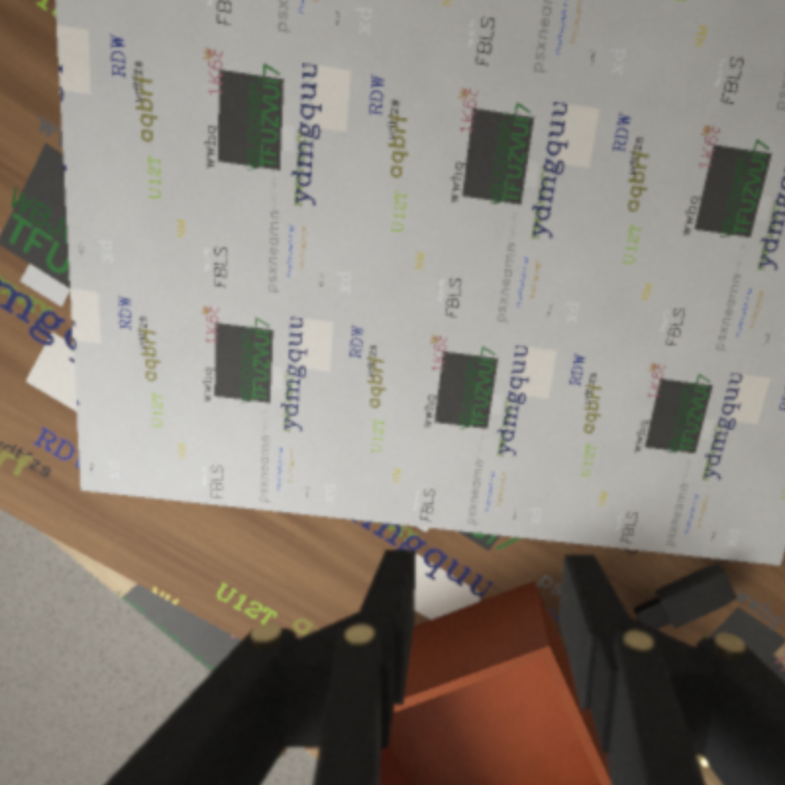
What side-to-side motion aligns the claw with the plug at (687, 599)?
right by 9.0 cm

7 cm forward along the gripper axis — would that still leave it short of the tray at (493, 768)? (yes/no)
yes

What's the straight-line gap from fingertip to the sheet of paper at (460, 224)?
13.4 cm

